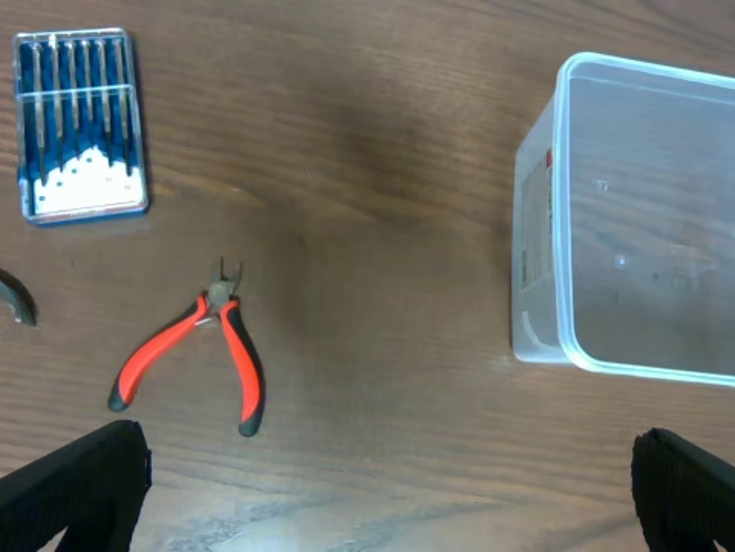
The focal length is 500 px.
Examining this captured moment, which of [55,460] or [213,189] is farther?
[213,189]

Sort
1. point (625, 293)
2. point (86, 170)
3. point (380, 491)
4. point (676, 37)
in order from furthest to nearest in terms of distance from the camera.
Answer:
1. point (676, 37)
2. point (625, 293)
3. point (86, 170)
4. point (380, 491)

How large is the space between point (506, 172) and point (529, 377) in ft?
0.49

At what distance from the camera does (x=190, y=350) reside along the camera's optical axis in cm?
31.4

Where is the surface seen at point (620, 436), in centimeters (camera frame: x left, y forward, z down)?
(-17.2, 32.8, 10.9)

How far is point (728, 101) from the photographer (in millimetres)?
294

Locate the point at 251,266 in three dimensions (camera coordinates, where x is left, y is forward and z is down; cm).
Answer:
(7.5, 33.0, -0.6)

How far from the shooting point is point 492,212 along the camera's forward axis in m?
0.36

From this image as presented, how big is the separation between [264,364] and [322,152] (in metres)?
0.15

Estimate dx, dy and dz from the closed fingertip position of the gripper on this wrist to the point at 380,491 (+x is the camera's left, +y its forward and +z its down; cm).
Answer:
(-0.4, 20.9, 9.8)

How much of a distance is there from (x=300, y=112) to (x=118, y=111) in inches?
4.75

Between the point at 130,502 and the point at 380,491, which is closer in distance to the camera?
the point at 130,502

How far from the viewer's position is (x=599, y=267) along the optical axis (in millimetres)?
354

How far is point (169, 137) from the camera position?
0.35 metres

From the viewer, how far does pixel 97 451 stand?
0.08m

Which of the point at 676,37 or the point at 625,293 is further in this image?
the point at 676,37

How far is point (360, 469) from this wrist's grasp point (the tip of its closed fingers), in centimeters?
22.8

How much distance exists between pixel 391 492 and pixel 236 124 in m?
0.27

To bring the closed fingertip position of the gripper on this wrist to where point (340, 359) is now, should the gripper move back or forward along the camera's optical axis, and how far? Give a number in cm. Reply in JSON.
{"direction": "forward", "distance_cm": 22.7}

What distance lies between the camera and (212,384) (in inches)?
12.21

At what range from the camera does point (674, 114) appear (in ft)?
1.02

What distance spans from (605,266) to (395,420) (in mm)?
189

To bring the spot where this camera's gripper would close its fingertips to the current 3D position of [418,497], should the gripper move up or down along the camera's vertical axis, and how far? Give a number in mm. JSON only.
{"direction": "down", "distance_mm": 103}

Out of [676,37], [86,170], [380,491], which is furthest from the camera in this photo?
[676,37]

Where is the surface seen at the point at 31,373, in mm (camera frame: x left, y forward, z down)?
(198, 301, 57)

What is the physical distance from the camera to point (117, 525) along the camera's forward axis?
8.8cm

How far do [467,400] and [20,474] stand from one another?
0.922ft
